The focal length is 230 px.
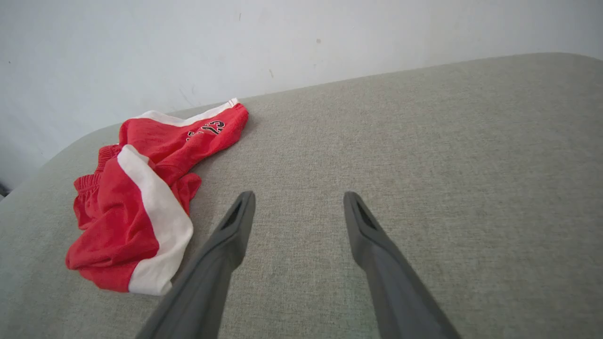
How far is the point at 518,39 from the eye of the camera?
0.427m

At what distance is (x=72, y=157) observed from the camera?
438 mm

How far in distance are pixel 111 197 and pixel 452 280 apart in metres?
0.261

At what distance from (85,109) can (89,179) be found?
73.2cm

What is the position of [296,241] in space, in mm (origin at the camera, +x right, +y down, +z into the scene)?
(-5, 43, 181)

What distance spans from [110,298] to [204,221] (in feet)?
0.330

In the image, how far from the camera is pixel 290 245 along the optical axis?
18.0cm

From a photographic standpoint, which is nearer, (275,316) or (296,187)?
(275,316)

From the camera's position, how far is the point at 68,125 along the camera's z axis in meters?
0.808

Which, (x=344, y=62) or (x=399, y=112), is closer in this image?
(x=399, y=112)

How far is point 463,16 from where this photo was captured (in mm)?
421

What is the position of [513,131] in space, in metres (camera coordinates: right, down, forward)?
(0.196, -0.051, 0.209)

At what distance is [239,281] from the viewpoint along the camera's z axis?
0.173 m

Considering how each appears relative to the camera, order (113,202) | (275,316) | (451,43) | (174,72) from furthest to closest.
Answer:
(174,72) > (451,43) > (113,202) > (275,316)

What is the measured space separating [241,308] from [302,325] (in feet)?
0.147

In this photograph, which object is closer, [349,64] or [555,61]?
[555,61]

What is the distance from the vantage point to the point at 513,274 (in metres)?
0.134

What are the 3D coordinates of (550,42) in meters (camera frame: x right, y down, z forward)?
(0.480, -0.279, 0.418)

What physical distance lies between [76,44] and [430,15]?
2.826 ft

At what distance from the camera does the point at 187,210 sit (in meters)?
0.222

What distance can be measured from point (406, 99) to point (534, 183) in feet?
0.549

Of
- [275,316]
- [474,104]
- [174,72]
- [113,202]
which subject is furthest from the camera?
[174,72]

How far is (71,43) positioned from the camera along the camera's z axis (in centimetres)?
58.3
